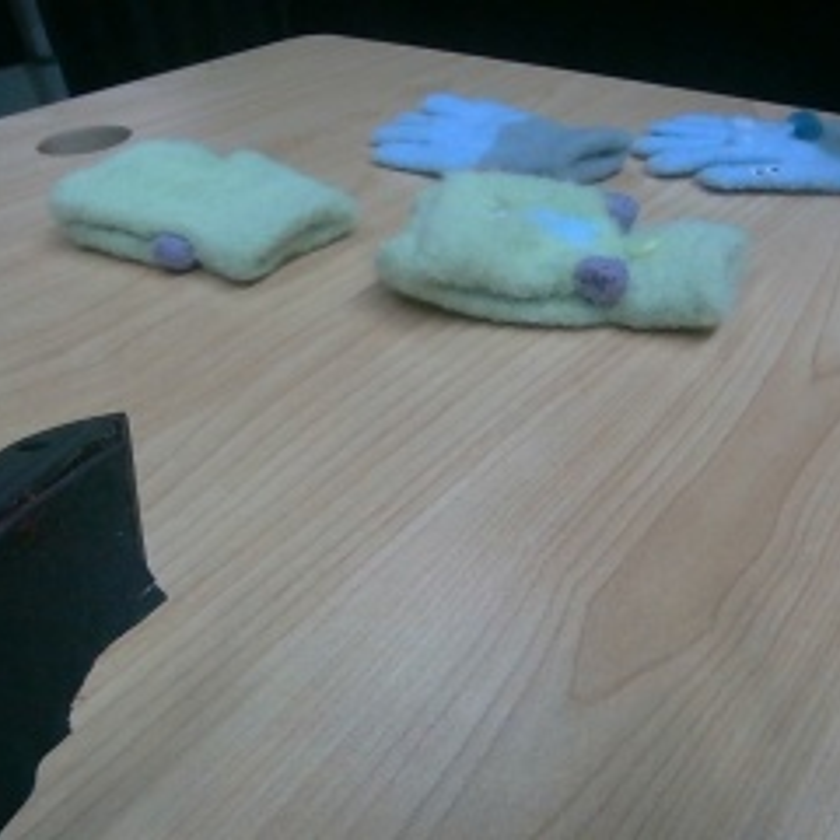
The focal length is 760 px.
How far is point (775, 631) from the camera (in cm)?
15.1
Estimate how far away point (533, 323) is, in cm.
24.4
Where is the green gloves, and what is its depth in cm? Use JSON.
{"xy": [208, 208], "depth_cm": 28.5}
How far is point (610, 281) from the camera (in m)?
0.23
